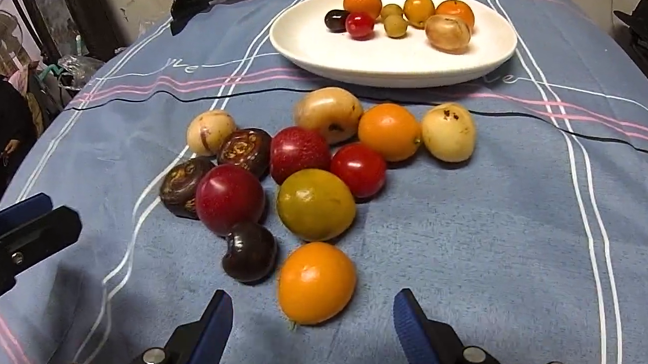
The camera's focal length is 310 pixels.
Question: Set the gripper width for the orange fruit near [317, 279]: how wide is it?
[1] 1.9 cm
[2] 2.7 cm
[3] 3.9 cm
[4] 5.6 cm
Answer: 3

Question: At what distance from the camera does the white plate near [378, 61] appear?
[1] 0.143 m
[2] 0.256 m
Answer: 2

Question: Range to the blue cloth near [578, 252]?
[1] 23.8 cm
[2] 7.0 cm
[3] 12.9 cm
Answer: 3

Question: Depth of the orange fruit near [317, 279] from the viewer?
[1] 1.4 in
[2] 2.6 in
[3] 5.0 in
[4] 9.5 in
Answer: 3

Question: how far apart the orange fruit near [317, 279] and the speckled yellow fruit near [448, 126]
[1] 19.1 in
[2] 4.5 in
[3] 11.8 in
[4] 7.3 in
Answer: 2

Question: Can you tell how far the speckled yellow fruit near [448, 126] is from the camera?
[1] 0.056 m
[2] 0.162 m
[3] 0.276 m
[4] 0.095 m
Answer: 2

